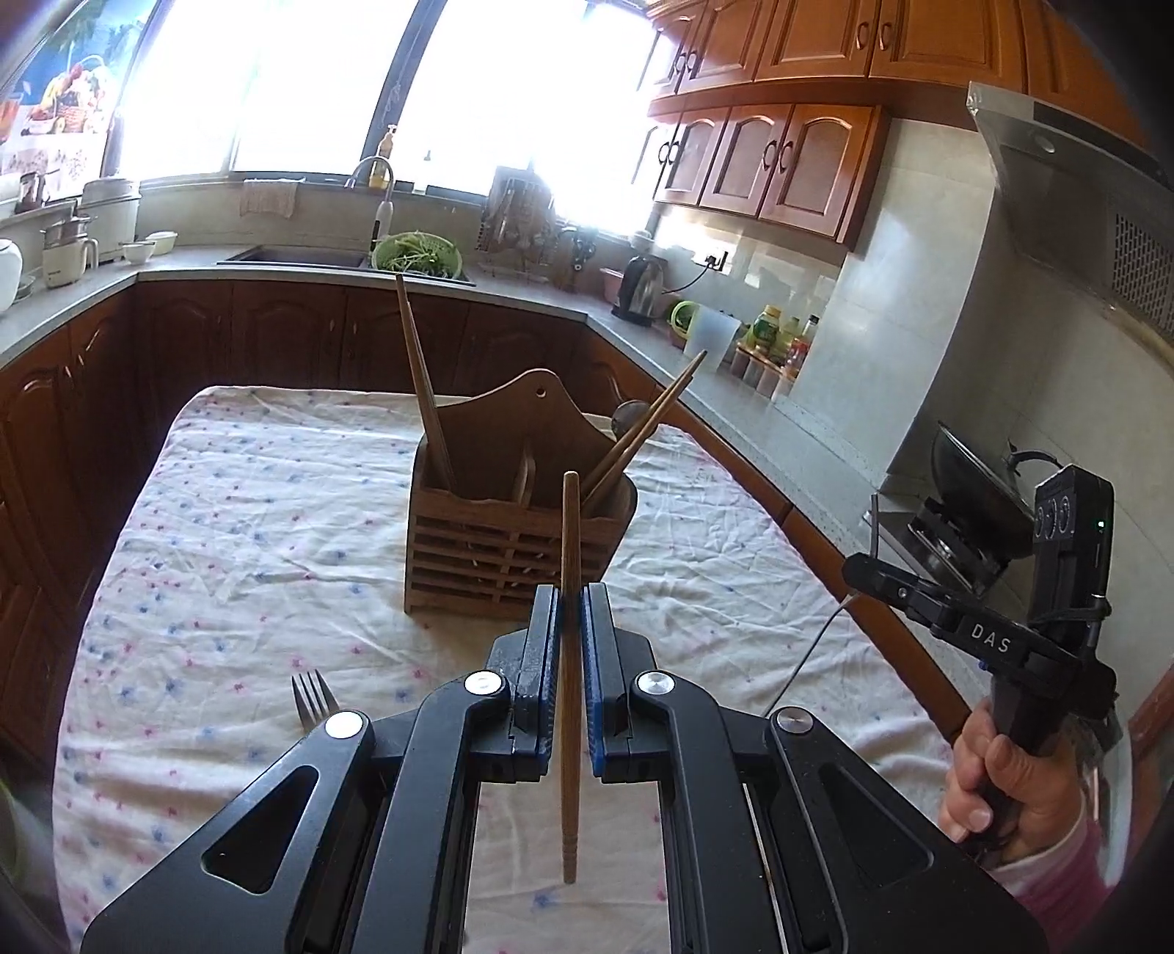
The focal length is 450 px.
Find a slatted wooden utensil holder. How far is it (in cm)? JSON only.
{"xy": [478, 548], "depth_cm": 30.5}
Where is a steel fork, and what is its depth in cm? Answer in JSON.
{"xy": [315, 704], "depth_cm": 23.0}
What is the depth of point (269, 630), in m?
0.263
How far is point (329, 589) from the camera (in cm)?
31.5
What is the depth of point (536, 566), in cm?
31.7
